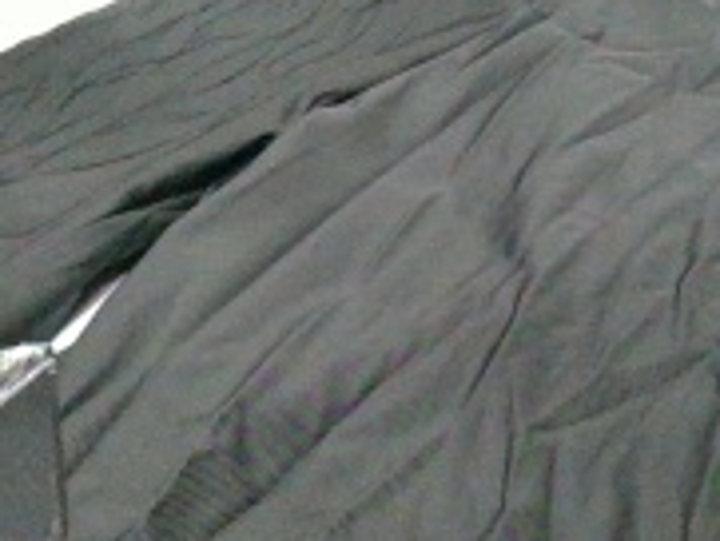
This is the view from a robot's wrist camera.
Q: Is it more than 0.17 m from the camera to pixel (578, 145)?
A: Yes
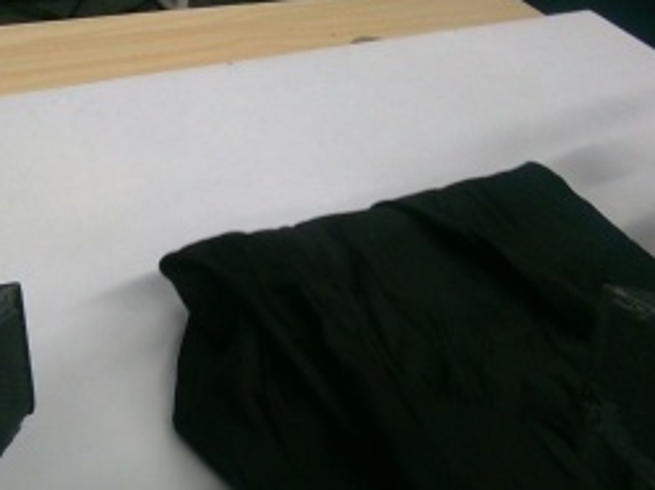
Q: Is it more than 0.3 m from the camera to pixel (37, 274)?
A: No
